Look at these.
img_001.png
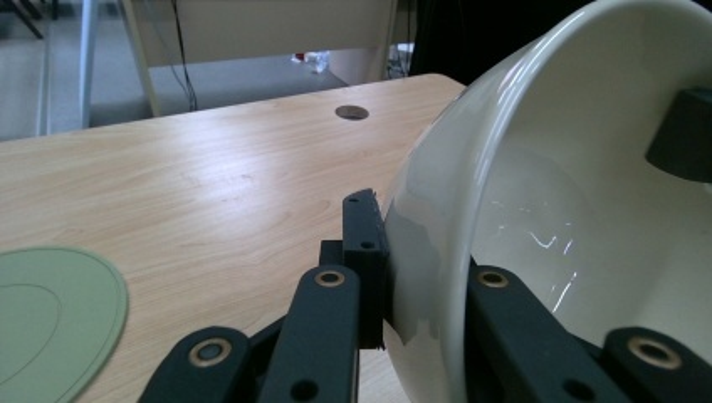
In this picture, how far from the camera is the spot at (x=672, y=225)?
about 14.7 cm
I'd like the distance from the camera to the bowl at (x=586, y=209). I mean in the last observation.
about 16.2 cm
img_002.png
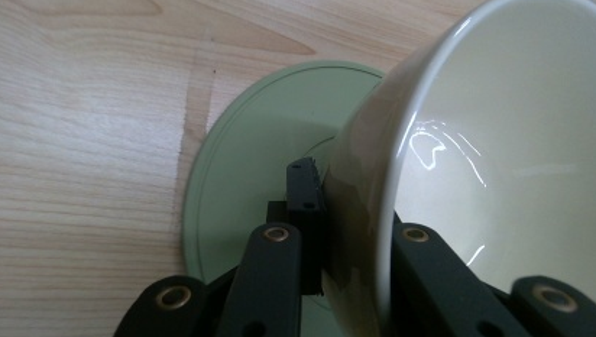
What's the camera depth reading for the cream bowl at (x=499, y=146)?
about 16.4 cm
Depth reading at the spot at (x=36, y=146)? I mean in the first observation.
about 39.6 cm
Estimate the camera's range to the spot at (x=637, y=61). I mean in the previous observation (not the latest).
about 10.4 cm
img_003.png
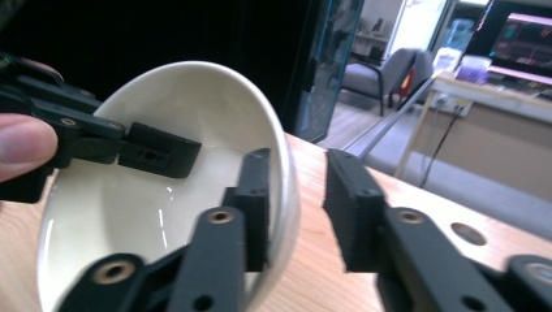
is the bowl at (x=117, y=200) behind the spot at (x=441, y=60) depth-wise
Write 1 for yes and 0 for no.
0
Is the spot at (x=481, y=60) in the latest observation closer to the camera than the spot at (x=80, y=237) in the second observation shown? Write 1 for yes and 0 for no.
0
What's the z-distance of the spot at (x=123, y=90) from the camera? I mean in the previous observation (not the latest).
about 12.2 cm
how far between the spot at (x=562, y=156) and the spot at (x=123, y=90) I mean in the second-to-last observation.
about 20.1 cm
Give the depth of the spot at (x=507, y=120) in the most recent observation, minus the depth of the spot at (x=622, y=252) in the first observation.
113.7 cm
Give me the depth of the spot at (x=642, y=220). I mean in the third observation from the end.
about 15.5 cm
